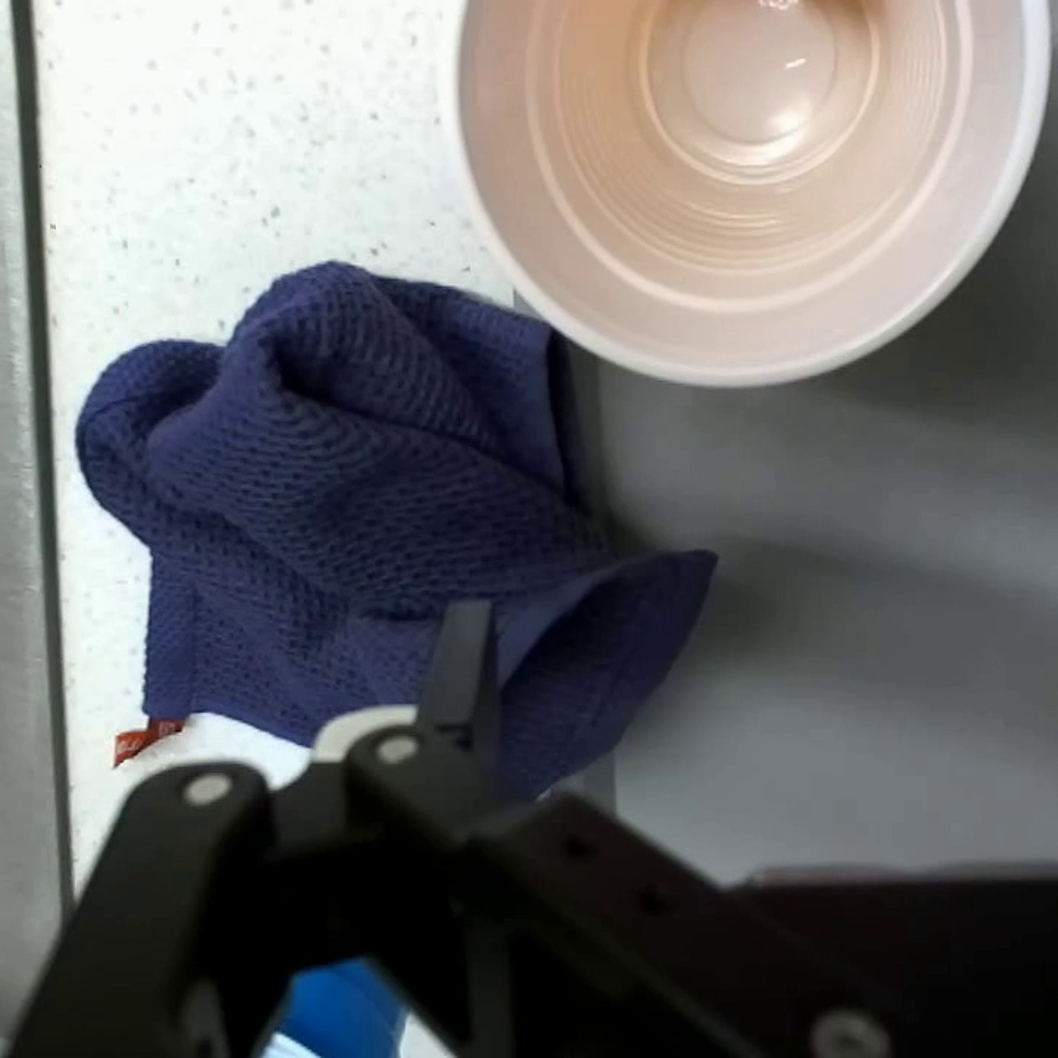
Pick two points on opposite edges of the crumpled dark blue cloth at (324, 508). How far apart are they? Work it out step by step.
True span ≈ 18.8 cm
Endpoints: (80, 464), (710, 579)
Apparent span = √((710 - 80)² + (579 - 464)²) = 640 px
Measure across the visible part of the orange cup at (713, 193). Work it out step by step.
True span ≈ 8.6 cm
Endpoints: (476, 193), (1016, 193)
Apparent span = 1016 - 476 = 540 px
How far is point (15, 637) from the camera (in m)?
0.403
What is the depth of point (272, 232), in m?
0.317
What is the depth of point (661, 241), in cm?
23.0
